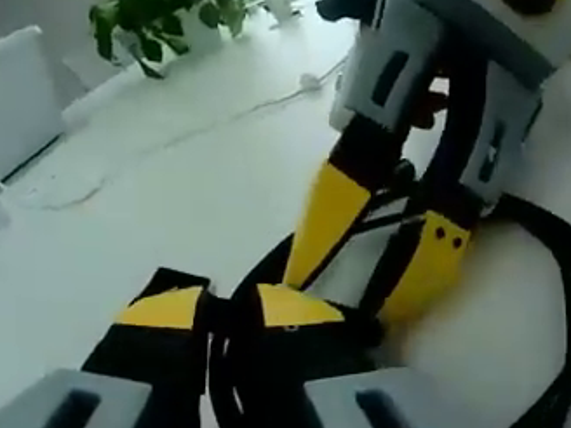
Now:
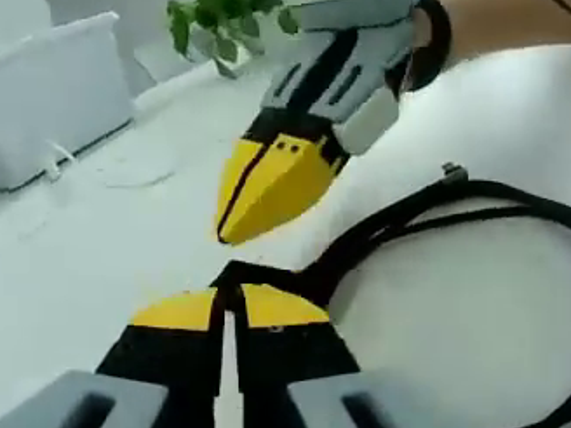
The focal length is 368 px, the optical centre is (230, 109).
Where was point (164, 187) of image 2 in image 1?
[95, 203]
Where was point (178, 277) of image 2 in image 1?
[110, 296]
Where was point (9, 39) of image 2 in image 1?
out of view
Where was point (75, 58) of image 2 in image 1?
[2, 77]
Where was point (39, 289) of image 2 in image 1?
out of view
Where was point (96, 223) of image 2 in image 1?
[35, 247]
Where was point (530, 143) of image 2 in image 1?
hidden
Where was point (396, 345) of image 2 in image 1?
hidden
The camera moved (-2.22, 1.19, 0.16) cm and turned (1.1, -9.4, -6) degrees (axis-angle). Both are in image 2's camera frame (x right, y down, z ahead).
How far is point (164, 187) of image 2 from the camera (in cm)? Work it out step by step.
In image 1: (95, 203)
Lens distortion: too large to triangulate
Depth by eye ≈ 36.2 cm
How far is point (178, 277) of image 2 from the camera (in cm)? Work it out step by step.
In image 1: (110, 296)
Lens distortion: too large to triangulate
Depth by eye ≈ 21.0 cm
